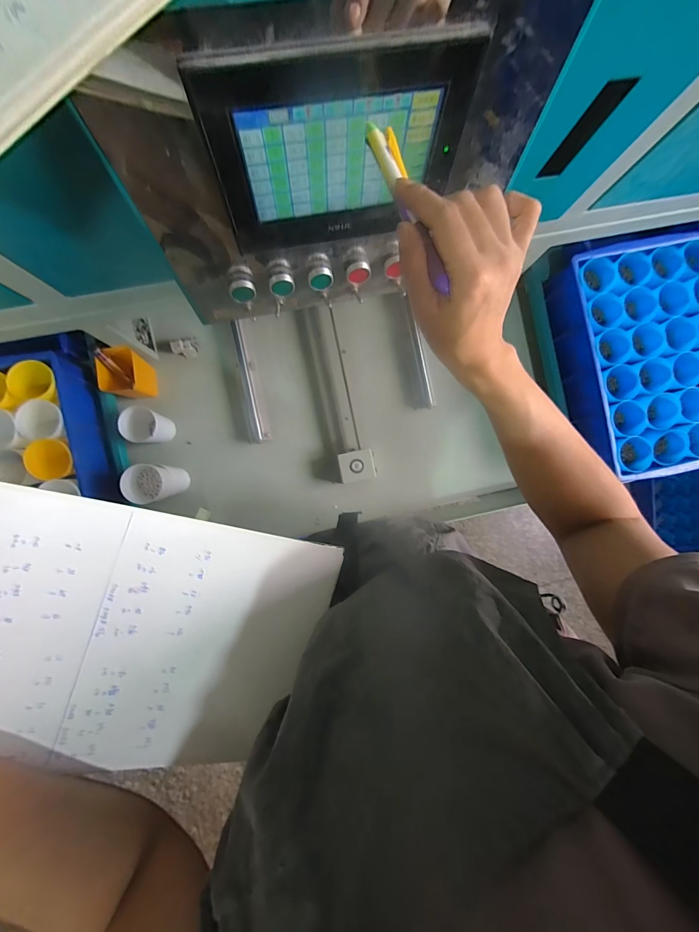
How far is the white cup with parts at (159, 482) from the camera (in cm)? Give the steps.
Endpoints: (119, 485), (190, 485)
Real size ≈ 12.8 cm
Apparent size = 190 - 119 = 71 px
Focal length ≈ 360 px
Depth = focal length × real size / apparent size = 360 × 12.8 / 71 = 64.9 cm
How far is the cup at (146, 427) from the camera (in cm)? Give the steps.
Endpoints: (117, 424), (175, 424)
Real size ≈ 11.0 cm
Apparent size = 175 - 117 = 58 px
Depth = focal length × real size / apparent size = 360 × 11.0 / 58 = 68.3 cm
